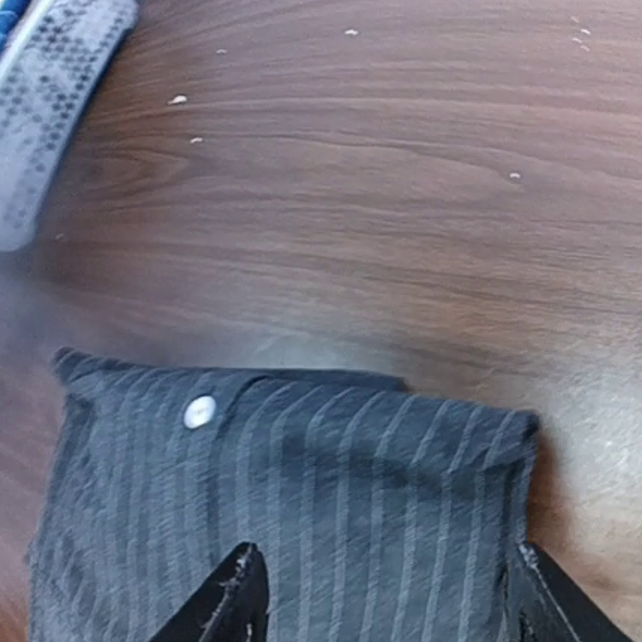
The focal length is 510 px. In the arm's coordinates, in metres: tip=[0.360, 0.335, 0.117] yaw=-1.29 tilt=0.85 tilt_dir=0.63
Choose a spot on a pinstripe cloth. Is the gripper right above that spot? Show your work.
Pinstripe cloth: pixel (379, 494)
Where the gripper would land: (461, 540)
Offset right in the image ≈ -0.025 m
Offset up in the image ≈ 0.015 m
Image right, in the arm's axes = (cos(yaw), sin(yaw)) = (cos(-1.29), sin(-1.29)) = (0.277, -0.961)
Image up, in the arm's axes = (-sin(yaw), cos(yaw)) = (0.961, 0.277)
Move = offset right × image right + offset up × image up = -0.025 × (0.277, -0.961) + 0.015 × (0.961, 0.277) = (0.007, 0.028) m
New position = tip + move = (0.360, 0.335) + (0.007, 0.028) = (0.367, 0.363) m
Length of the move = √(0.007² + 0.028²) = 0.029 m
Lined up (within 0.02 m)? 0.029 ≥ 0.02, so no
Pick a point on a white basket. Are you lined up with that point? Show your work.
White basket: pixel (6, 142)
Where the gripper would land: (461, 540)
Offset right in the image ≈ -0.314 m
Offset up in the image ≈ 0.246 m
Image right, in the arm's axes = (cos(yaw), sin(yaw)) = (cos(-1.29), sin(-1.29)) = (0.277, -0.961)
Image up, in the arm's axes = (-sin(yaw), cos(yaw)) = (0.961, 0.277)
Move = offset right × image right + offset up × image up = -0.314 × (0.277, -0.961) + 0.246 × (0.961, 0.277) = (0.149, 0.370) m
New position = tip + move = (0.360, 0.335) + (0.149, 0.370) = (0.509, 0.705) m
Length of the move = √(0.149² + 0.370²) = 0.399 m
Lined up (within 0.02 m)? 0.399 ≥ 0.02, so no
